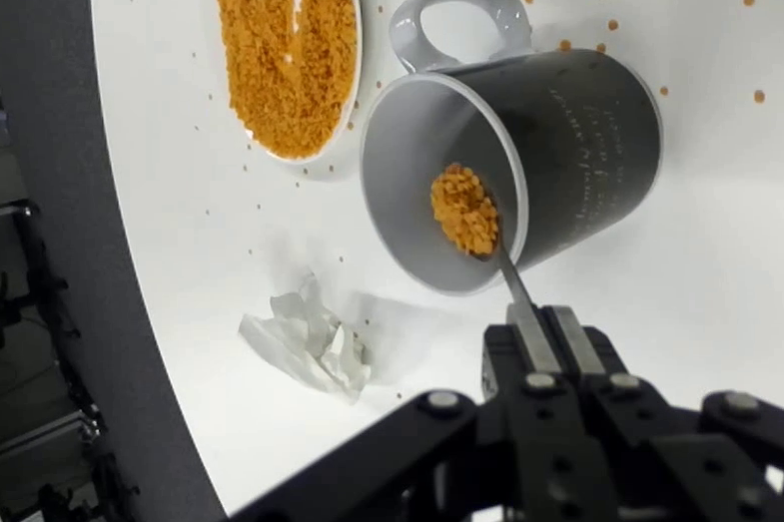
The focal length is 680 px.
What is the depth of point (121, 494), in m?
4.58
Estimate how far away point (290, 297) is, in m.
0.54
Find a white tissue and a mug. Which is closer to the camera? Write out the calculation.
White tissue: pixel (304, 341), depth: about 53.2 cm
Mug: pixel (539, 117), depth: about 24.4 cm
Comparison: 24.4 < 53.2
Answer: mug
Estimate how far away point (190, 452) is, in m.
3.30
